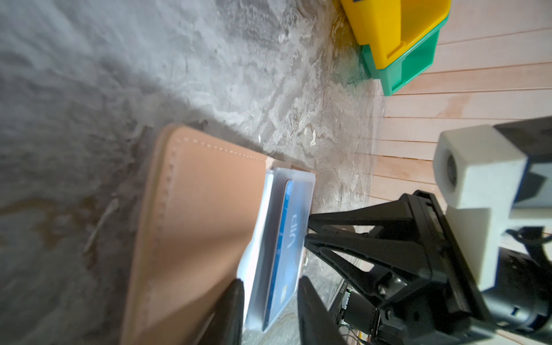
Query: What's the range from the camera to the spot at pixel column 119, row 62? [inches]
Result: 2.1
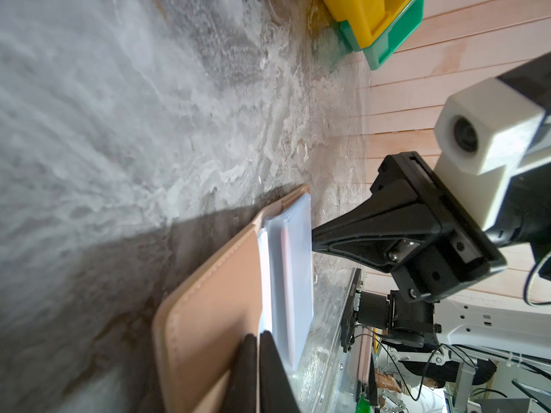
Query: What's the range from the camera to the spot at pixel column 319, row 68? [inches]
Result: 8.1
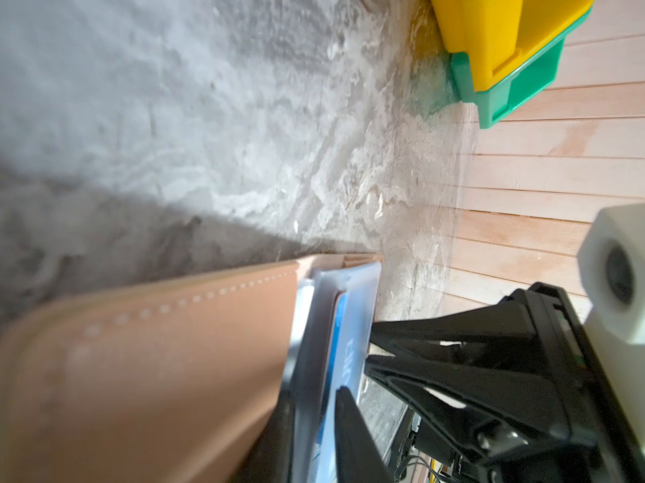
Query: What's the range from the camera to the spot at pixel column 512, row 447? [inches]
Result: 4.9
